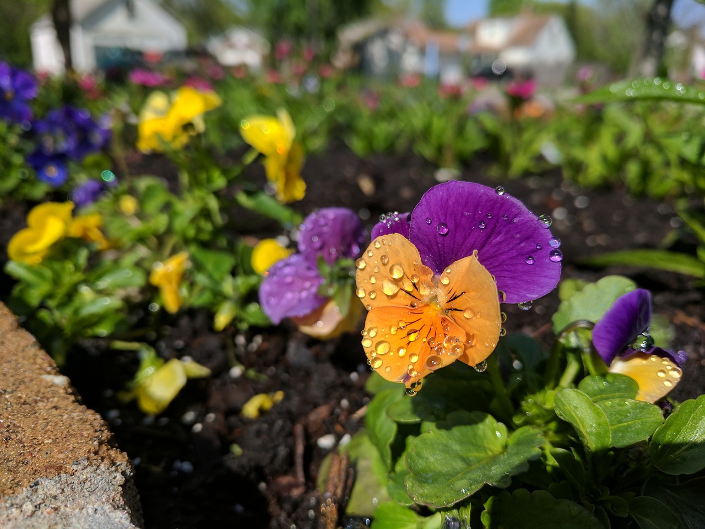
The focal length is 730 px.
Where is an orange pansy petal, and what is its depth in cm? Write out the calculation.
Pixel: (471, 306)
Opposite edges: (460, 259), (483, 358)
Apparent size = sqrt((483 - 460)^2 + (358 - 259)^2) = 102 px
Actual size ≈ 2.3 cm
Depth = focal length * actual size / apparent size = 730 * 2.3 / 102 = 16.5 cm
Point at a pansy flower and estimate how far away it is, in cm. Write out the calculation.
Pixel: (450, 279)
Opposite edges: (368, 357), (524, 206)
Apparent size = sqrt((524 - 368)^2 + (357 - 206)^2) = 217 px
Actual size ≈ 5.0 cm
Depth = focal length * actual size / apparent size = 730 * 5.0 / 217 = 16.8 cm
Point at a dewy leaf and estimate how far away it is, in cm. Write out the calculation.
Pixel: (467, 460)
Opposite edges: (405, 480), (542, 436)
Apparent size = sqrt((542 - 405)^2 + (480 - 436)^2) = 144 px
Actual size ≈ 3.7 cm
Depth = focal length * actual size / apparent size = 730 * 3.7 / 144 = 18.8 cm
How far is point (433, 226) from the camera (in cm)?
17.3
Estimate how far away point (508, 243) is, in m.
0.171
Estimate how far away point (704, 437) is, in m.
0.182
